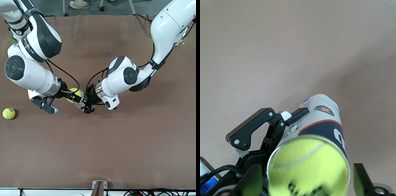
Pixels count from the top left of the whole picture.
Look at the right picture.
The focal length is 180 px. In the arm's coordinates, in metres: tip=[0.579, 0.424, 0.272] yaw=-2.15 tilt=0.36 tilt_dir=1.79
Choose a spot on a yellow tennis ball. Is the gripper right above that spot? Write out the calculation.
Yellow tennis ball: pixel (309, 178)
Spot straight below the gripper: (307, 169)
Error right in the image ~ 0.008 m
Error up in the image ~ 0.010 m, after correcting for the viewing angle (in raw pixels, the point is below the landing spot)
Image right, in the arm's axes = (cos(yaw), sin(yaw)) = (cos(-2.15), sin(-2.15)) = (-0.547, -0.837)
Image up, in the arm's axes = (-sin(yaw), cos(yaw)) = (0.837, -0.547)
Move = error right * image right + error up * image up = 0.008 * (-0.547, -0.837) + 0.010 * (0.837, -0.547) = (0.004, -0.012) m
Target = tip + move = (0.579, 0.424) + (0.004, -0.012) = (0.583, 0.412) m
Distance to move = sqrt(0.004**2 + (-0.012)**2) = 0.013 m
Lined up (within 0.02 m)? 0.013 < 0.02, so yes
